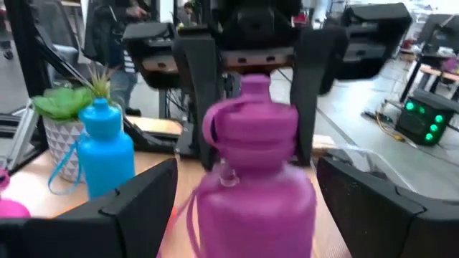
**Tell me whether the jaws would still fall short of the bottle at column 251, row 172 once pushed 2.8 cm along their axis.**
No

